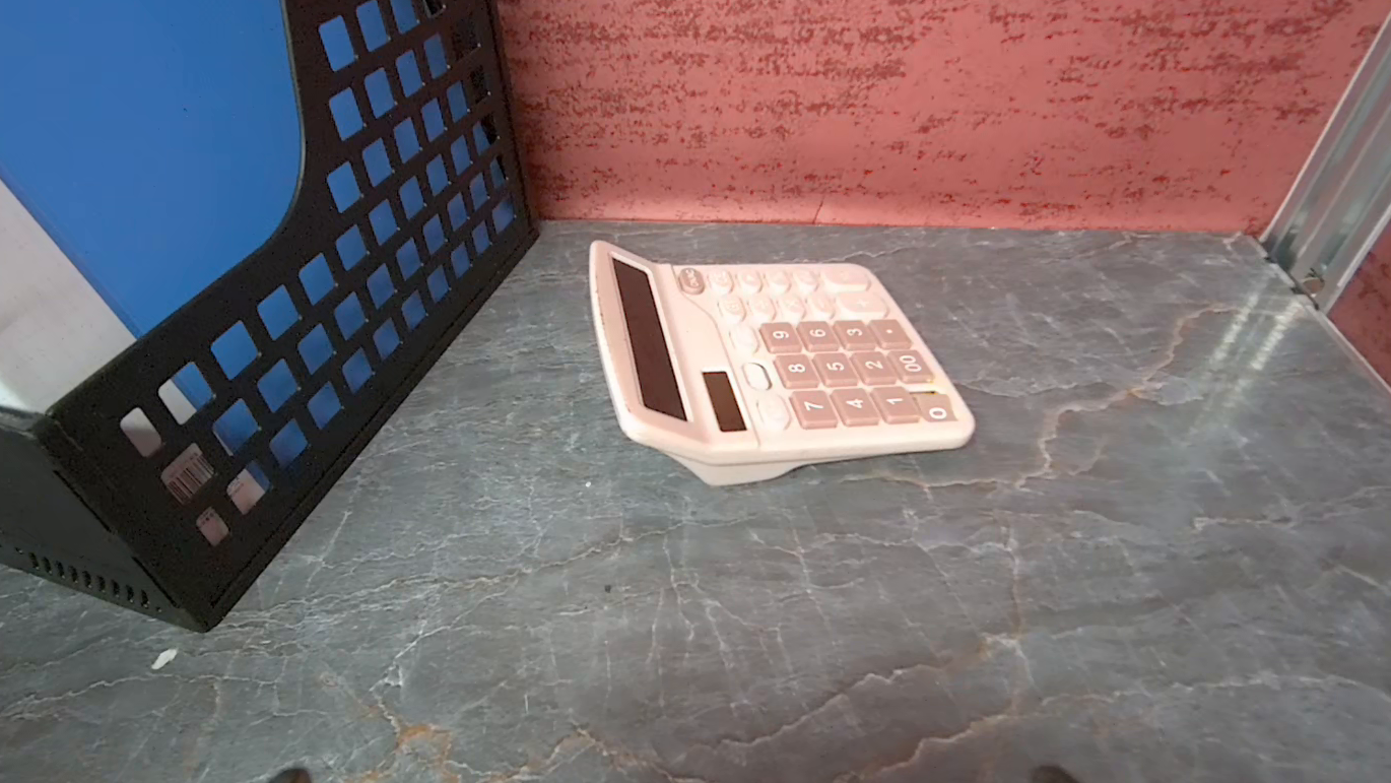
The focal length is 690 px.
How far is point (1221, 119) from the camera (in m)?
0.368
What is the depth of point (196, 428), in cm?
21.6
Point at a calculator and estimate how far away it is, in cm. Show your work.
Position in the image: (771, 368)
Edge pixels: (602, 357), (954, 389)
Apparent span = √((954 − 602)² + (389 − 357)²) = 353 px
Actual span ≈ 14.6 cm
Distance from the camera = focal length × actual span ÷ apparent span = 690 × 14.6 ÷ 353 = 28.5 cm
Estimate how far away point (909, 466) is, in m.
0.272
